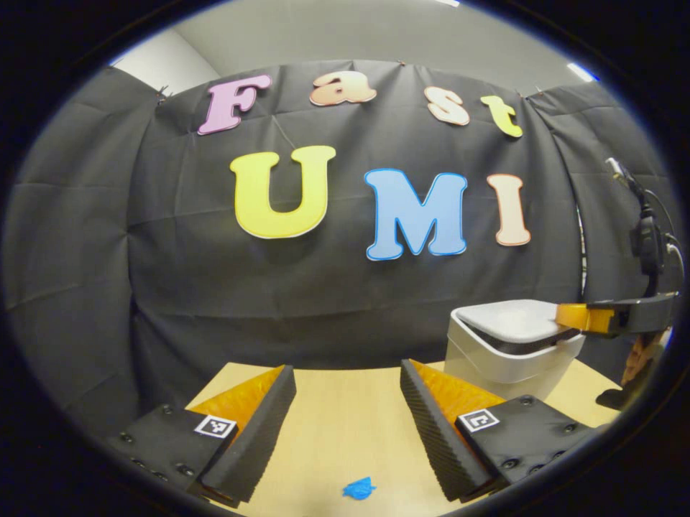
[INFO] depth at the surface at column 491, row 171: 50.5 cm
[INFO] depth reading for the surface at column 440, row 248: 52.3 cm
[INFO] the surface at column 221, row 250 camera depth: 53.2 cm
